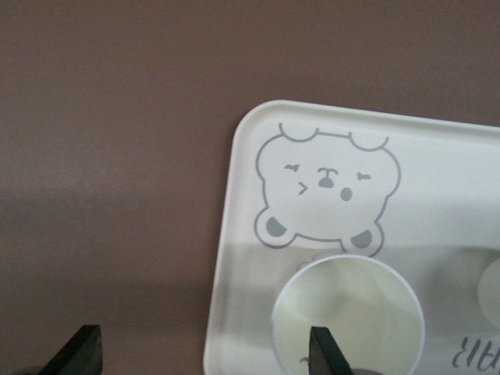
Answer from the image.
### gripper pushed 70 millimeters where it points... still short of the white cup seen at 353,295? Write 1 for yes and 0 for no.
1

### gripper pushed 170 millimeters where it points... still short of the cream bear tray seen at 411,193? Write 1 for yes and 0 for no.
0

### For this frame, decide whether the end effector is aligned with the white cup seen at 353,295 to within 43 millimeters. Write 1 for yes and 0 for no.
0

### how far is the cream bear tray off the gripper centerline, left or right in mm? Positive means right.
+142

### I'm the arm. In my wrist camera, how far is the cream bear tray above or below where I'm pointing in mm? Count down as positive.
-67

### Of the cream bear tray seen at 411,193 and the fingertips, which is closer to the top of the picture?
the cream bear tray seen at 411,193

